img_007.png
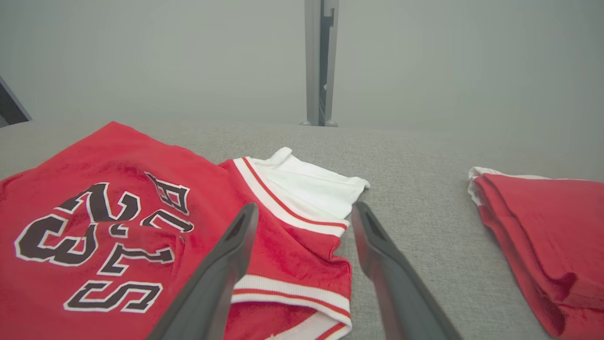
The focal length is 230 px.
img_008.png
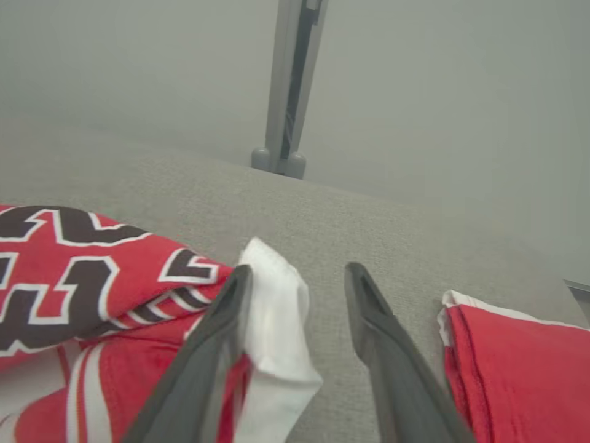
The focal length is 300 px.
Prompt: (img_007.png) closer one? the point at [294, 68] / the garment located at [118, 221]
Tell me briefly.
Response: Going with the garment located at [118, 221].

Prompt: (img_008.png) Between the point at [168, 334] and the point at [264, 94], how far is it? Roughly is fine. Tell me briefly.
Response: ~0.54 m

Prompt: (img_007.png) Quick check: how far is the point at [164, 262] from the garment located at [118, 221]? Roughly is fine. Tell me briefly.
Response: About 0.07 m, straight-line.

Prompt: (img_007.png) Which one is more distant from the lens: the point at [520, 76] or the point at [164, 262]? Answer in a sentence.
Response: The point at [520, 76] is deeper.

